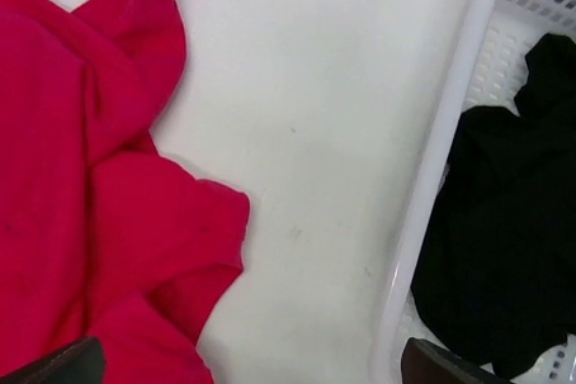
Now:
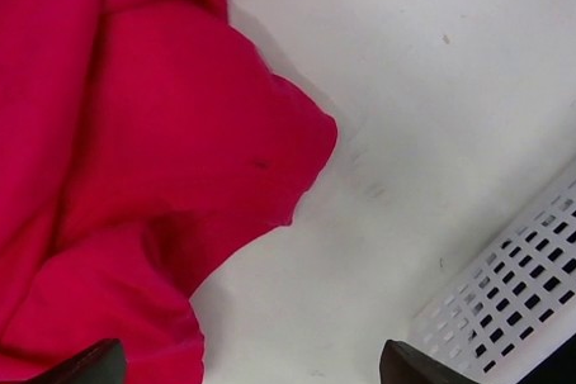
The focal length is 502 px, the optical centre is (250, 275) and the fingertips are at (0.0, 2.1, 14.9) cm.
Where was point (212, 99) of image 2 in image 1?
[162, 198]
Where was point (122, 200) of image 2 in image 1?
[126, 286]
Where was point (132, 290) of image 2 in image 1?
[146, 336]
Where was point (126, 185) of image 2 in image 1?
[125, 274]
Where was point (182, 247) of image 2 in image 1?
[175, 312]
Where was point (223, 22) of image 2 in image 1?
[156, 155]
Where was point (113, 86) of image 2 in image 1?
[102, 210]
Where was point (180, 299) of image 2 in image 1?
[183, 339]
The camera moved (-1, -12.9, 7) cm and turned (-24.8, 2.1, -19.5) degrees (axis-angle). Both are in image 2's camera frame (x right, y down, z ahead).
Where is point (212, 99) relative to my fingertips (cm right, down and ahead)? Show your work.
Same point in image 1: (162, 198)
Lens distortion: small
With the camera's turn undone = (162, 198) rotated by (24.8, -2.1, 19.5) degrees = (203, -91)
Shift in y = -91 − 99 = -190 px
Pixels from centre = -91 − 275 = -366 px
Depth = (focal length × move down − pixels from centre × move ahead) ÷ shift = (502 × (-12.9) − (-366) × 7) ÷ (-190) = (-6475.8 − (-2562)) ÷ (-190) = -3913.8 ÷ (-190) = 20.6 cm
Right of the camera = (x − centre x) × depth ÷ focal length = (212 − 250) × 20.6 ÷ 502 = -1.6 cm
Down from the camera = (y − centre y) × depth ÷ focal length = (99 − 275) × 20.6 ÷ 502 = -7.2 cm
Offset = (right, down, depth) − fingertips = (-1.6, -7.2, 20.6) − (0.0, 2.1, 14.9) = (-1.6, -9.3, 5.7) cm
Between the fingers? no
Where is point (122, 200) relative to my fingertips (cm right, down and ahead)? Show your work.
Same point in image 1: (126, 286)
Lens distortion: small
With the camera's turn undone = (126, 286) rotated by (24.8, -2.1, 19.5) degrees = (135, 6)
Shift in y = 6 − 200 = -194 px
Pixels from centre = 6 − 275 = -269 px
Depth = (focal length × move down − pixels from centre × move ahead) ÷ shift = (502 × (-12.9) − (-269) × 7) ÷ (-194) = (-6475.8 − (-1883)) ÷ (-194) = -4592.8 ÷ (-194) = 23.7 cm
Right of the camera = (x − centre x) × depth ÷ focal length = (122 − 250) × 23.7 ÷ 502 = -6.0 cm
Down from the camera = (y − centre y) × depth ÷ focal length = (200 − 275) × 23.7 ÷ 502 = -3.5 cm
Offset = (right, down, depth) − fingertips = (-6.0, -3.5, 23.7) − (0.0, 2.1, 14.9) = (-6.0, -5.6, 8.8) cm
Between the fingers? no
